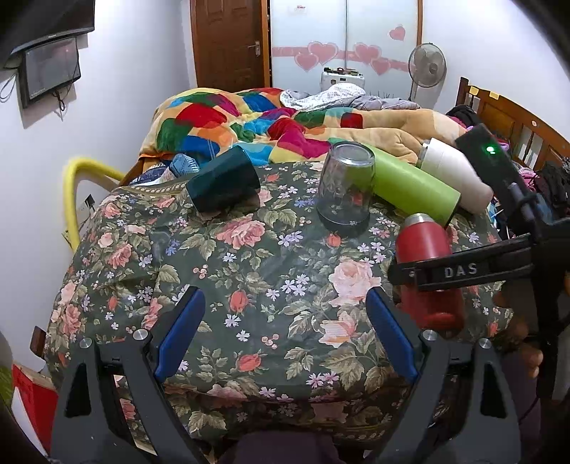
Query: Range to pixel (170, 268) (inches)? Answer in a sentence.
Result: The depth of pixel (170, 268) is 9.1 in.
Query: how about pixel (383, 96), is it farther than 100 in from the camera
Reply YES or NO.
Result: NO.
Query: how far away is pixel (168, 61) from the camera in this shot
Use inches. Answer in a sentence.
Result: Pixel (168, 61) appears at a camera distance of 60.2 in.
Query: Is pixel (450, 136) farther from the camera than pixel (417, 308), or is it the other way around? Answer in a sentence.
Result: Between pixel (417, 308) and pixel (450, 136), the one that lies farther from the camera is pixel (450, 136).
Query: depth from camera for pixel (188, 406)
Use inches. Answer in a sentence.
Result: Relative to the camera, pixel (188, 406) sits at a depth of 6.4 in.
Query: how far pixel (417, 308) from pixel (170, 268)
Use inches. Answer in a sentence.
Result: The Euclidean distance from pixel (417, 308) to pixel (170, 268) measures 10.2 in.
Query: How far into the scene is pixel (200, 165), counting from the camera (inches)? Answer in a sentence.
Result: Measured from the camera, pixel (200, 165) is 21.9 in away.
